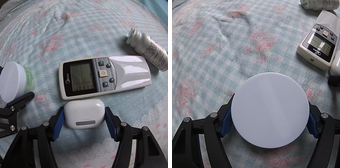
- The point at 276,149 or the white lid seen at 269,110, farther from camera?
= point at 276,149
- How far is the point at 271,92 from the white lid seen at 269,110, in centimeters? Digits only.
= 1.5
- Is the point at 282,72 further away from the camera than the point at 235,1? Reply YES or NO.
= NO.
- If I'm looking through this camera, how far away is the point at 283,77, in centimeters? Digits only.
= 8.8
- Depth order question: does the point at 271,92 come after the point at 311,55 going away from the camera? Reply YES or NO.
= NO.
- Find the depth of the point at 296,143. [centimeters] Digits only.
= 10.4
